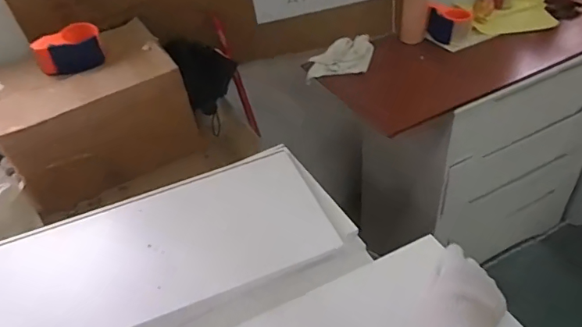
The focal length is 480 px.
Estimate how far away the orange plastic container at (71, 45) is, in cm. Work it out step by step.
Opposite edges: (34, 56), (99, 34)
Real size: about 14.8 cm
Apparent size = sqrt((99 - 34)^2 + (56 - 34)^2) = 69 px
Distance from the camera = focal length * real size / apparent size = 480 * 14.8 / 69 = 103.0 cm
